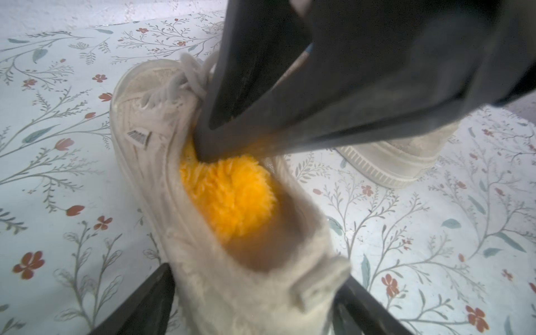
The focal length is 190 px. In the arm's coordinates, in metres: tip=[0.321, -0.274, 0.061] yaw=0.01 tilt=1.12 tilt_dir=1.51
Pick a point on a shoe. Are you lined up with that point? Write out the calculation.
Shoe: pixel (393, 162)
Spot straight below the gripper: (245, 284)
Error right in the image ~ 0.147 m
Error up in the image ~ 0.100 m
Image right, in the arm's axes = (cos(yaw), sin(yaw)) = (cos(0.01), sin(0.01)) = (1.000, 0.010)
Image up, in the arm's axes = (-sin(yaw), cos(yaw)) = (-0.010, 1.000)
Move = error right * image right + error up * image up = 0.147 * (1.000, 0.010) + 0.100 * (-0.010, 1.000) = (0.146, 0.101) m
Target = tip + move = (0.321, -0.274) + (0.146, 0.101) = (0.467, -0.173) m
Distance to move = sqrt(0.146**2 + 0.101**2) = 0.178 m
Lined up (within 0.02 m)? 0.178 >= 0.02, so no
